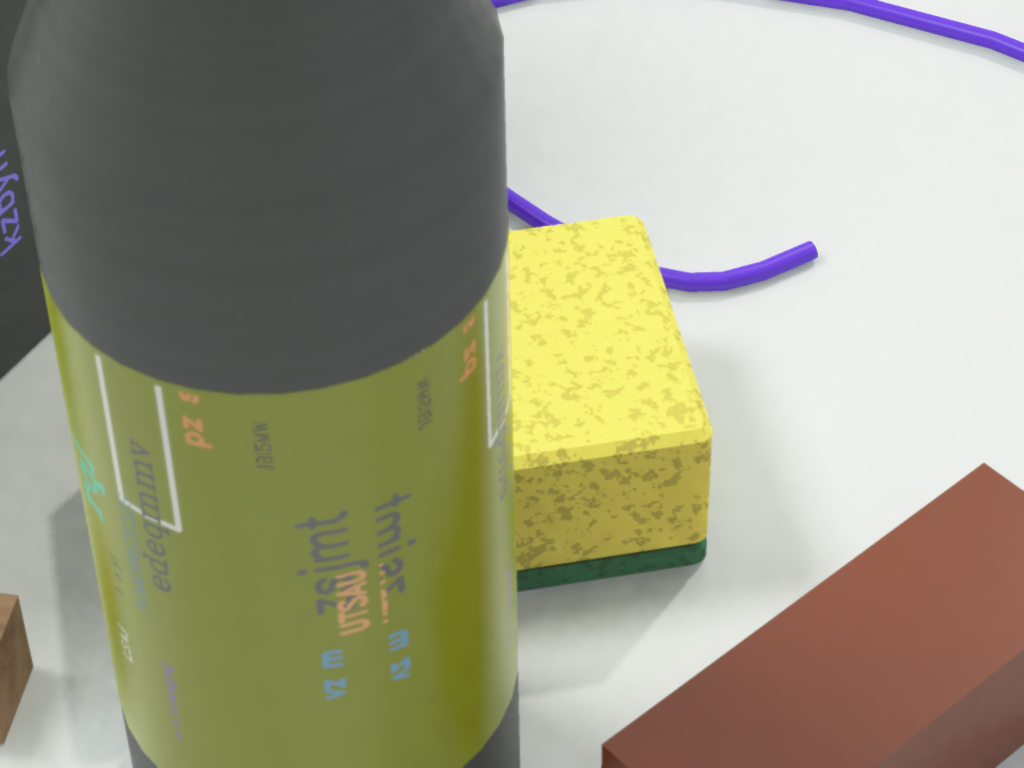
Estimate how far from the lens point <392, 314> is. Measure in centimeters. No need to be exact.
43cm
In terms of distance from the camera, by what margin does point <691, 482> exceed point <107, 393>? Measure in centimeters. No need to be exact.
14cm
How far away does point <997, 757> sit from the point where this was shot? Measure in centimeters. No need to be exact.
56cm
Is it more than 20cm from the camera to point <941, 704>?
yes
From the camera, how far is point <840, 686>? Measure in centimeters. No need to be exact.
53cm
What's the range from the camera to point <234, 745>? Measure in centimeters. No need to be exact.
50cm
